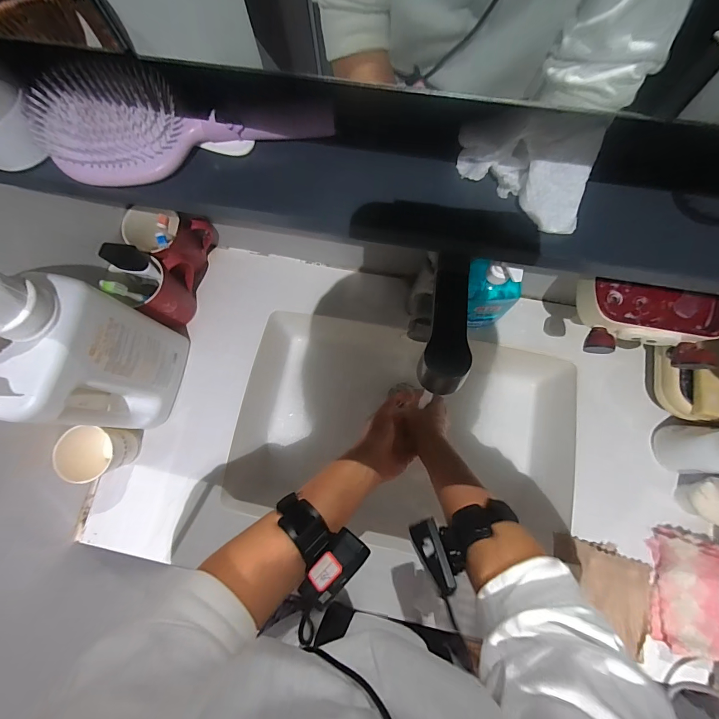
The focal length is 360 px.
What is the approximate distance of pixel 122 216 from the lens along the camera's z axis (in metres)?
0.508

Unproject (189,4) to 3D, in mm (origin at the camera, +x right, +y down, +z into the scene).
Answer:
(-268, -559, 560)

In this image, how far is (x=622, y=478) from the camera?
0.527 metres

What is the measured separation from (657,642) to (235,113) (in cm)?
78.6

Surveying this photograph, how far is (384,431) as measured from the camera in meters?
0.443

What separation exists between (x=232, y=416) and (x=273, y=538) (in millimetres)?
255

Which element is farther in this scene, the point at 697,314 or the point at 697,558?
the point at 697,558

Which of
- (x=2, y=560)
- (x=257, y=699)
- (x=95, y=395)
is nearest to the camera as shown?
(x=257, y=699)

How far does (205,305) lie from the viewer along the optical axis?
1.982 feet

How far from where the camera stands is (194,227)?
536 mm

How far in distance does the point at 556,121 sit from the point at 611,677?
1.233 feet

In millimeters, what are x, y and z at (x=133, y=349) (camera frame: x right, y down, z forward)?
(-289, -13, 454)

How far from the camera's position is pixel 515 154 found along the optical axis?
272 millimetres

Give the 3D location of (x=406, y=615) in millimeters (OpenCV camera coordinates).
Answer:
(65, 357, 495)

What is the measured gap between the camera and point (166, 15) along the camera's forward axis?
1.702 ft

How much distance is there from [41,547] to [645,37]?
0.924 metres

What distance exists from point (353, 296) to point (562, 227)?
0.375m

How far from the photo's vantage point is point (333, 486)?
1.300 ft

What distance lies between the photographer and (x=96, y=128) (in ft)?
0.879

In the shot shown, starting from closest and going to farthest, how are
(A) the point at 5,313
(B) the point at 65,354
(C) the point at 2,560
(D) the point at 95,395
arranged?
(A) the point at 5,313 < (B) the point at 65,354 < (C) the point at 2,560 < (D) the point at 95,395

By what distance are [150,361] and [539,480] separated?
62.7 centimetres

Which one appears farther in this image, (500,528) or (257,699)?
(500,528)
